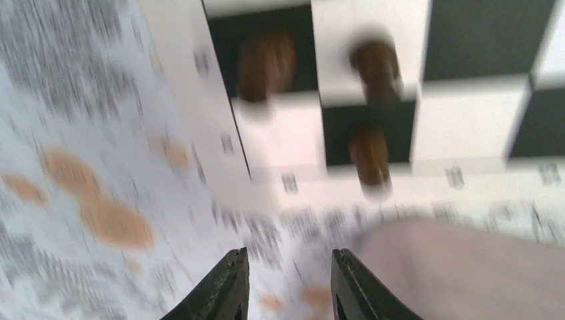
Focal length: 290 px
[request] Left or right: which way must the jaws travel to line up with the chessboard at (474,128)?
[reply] right
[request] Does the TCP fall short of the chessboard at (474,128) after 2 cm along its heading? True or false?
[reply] true
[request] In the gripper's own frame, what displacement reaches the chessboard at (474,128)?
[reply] right 7.3 cm, up 3.5 cm, forward 3.7 cm
